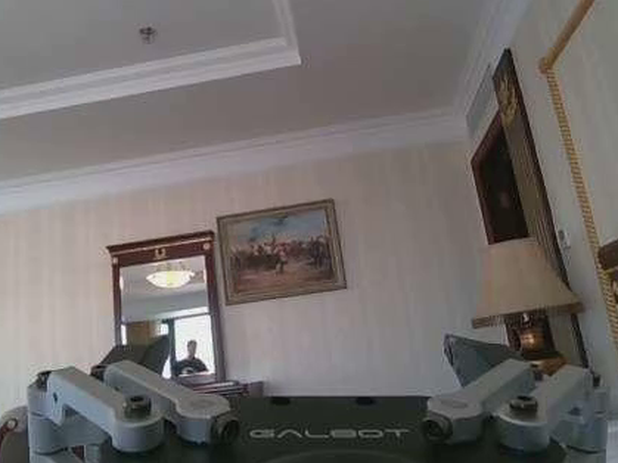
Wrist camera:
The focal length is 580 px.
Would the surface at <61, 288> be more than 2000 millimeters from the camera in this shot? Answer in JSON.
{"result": true}
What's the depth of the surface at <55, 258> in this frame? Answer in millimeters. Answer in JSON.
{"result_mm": 4002}
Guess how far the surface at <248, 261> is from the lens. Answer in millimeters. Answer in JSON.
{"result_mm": 3862}
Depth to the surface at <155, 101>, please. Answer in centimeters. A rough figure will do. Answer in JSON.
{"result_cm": 324}
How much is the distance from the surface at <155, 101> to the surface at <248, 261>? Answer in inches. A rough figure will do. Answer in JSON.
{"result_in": 48}
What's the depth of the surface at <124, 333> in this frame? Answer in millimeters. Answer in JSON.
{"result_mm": 3763}
